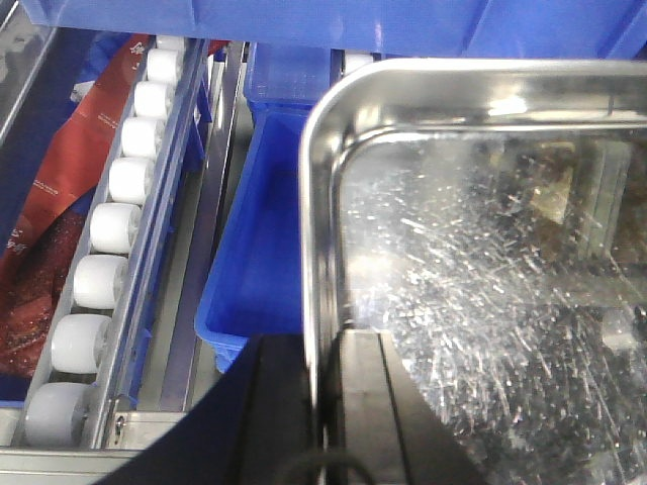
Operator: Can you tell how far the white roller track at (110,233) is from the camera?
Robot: The white roller track at (110,233) sits about 29.1 cm away.
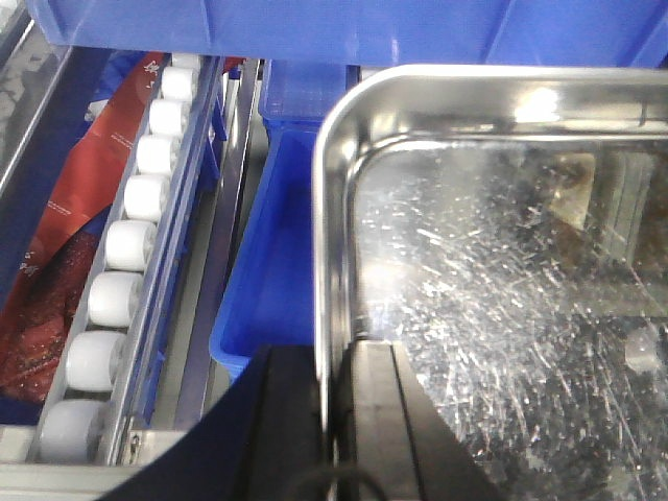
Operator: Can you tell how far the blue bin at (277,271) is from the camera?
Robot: The blue bin at (277,271) sits about 76.7 cm away.
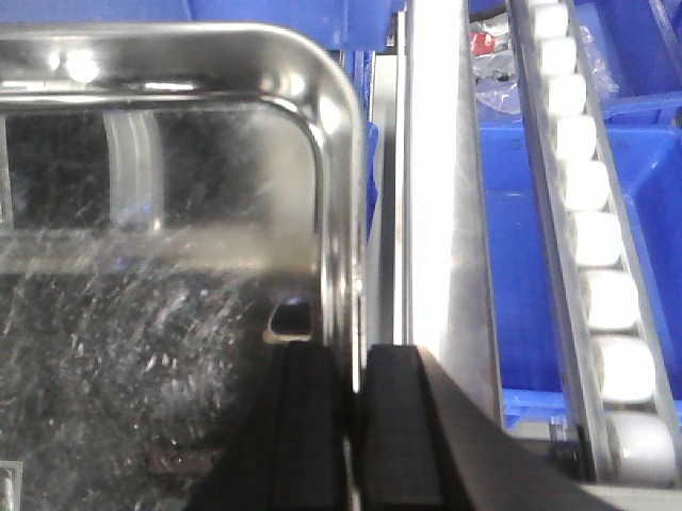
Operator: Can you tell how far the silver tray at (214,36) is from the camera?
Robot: The silver tray at (214,36) sits about 17.7 cm away.
